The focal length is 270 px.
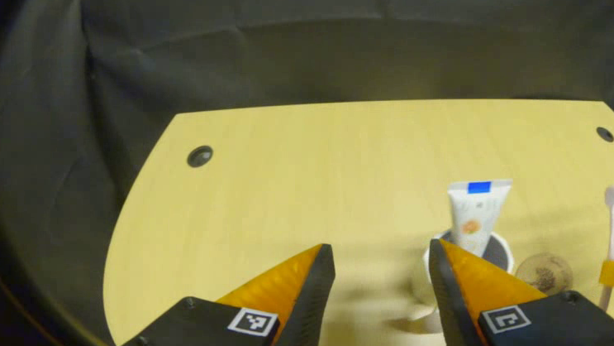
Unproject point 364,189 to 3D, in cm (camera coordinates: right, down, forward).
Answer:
(8.5, 2.8, 38.6)

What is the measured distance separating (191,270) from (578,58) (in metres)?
0.922

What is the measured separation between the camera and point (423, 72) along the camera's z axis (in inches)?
18.21

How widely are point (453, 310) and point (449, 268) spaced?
0.112ft

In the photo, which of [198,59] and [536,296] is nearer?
[536,296]

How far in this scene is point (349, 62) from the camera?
1.591 ft

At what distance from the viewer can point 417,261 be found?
0.972 ft

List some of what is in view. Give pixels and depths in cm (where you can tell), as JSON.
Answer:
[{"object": "toothpaste", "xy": [478, 216]}, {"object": "coaster", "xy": [544, 272], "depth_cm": 22.2}, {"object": "cup", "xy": [501, 252], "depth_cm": 18.7}]

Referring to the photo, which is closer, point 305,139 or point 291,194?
point 291,194

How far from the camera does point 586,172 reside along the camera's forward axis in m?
0.283

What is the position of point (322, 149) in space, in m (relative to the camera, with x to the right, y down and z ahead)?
(0.027, -0.046, 0.455)

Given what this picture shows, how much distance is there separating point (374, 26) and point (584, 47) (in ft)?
1.731

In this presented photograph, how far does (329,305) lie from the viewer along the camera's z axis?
282 millimetres

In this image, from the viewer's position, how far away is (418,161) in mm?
398

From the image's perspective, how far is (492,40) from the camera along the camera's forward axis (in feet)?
1.181

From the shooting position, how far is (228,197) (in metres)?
0.417

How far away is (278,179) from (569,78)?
0.724 metres

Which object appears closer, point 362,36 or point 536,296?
point 536,296
